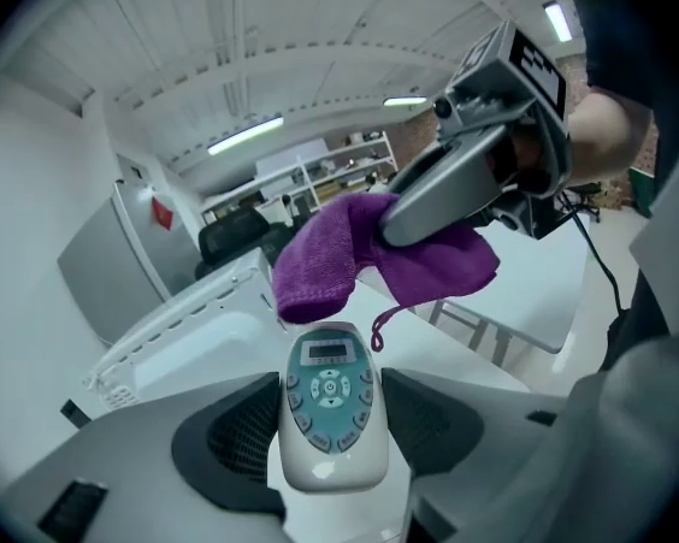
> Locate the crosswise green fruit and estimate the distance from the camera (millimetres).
no crosswise green fruit in view
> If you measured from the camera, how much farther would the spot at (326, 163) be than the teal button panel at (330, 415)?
about 3295 millimetres
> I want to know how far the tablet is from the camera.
can't see any tablet
